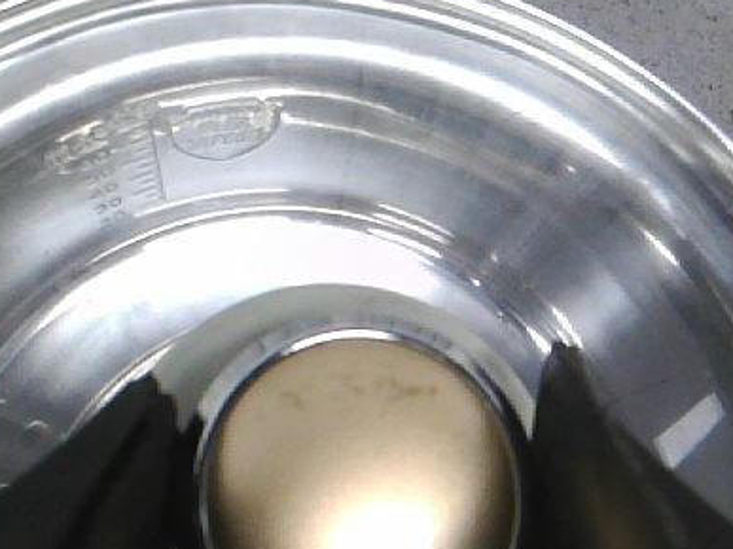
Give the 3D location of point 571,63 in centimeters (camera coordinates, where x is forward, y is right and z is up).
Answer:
(20.8, 4.6, 4.8)

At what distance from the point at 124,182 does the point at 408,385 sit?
0.379 ft

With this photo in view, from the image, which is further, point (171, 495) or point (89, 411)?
point (89, 411)

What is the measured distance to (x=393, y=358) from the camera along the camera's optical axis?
0.369 ft

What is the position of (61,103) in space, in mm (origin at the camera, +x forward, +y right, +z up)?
(194, -63, 36)

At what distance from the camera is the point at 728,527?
87 mm

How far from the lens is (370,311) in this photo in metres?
0.120

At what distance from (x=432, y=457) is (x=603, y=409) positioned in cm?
2.0

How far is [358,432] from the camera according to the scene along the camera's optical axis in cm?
10.9

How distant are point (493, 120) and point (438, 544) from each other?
0.416ft

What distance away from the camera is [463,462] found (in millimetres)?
108

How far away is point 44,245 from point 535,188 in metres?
0.110

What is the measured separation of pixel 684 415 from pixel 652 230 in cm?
4.3

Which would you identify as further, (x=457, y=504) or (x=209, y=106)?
(x=209, y=106)

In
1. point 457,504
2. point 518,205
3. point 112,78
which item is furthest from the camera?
point 518,205

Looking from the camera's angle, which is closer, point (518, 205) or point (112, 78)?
point (112, 78)

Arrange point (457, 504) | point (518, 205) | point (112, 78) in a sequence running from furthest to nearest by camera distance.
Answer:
point (518, 205)
point (112, 78)
point (457, 504)

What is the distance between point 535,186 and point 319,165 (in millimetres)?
51

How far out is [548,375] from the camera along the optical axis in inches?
4.66

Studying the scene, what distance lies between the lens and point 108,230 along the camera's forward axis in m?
0.207

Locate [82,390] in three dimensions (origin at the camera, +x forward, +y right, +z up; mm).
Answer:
(207, -63, -26)

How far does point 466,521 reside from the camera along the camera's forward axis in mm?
106

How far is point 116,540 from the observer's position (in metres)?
0.092
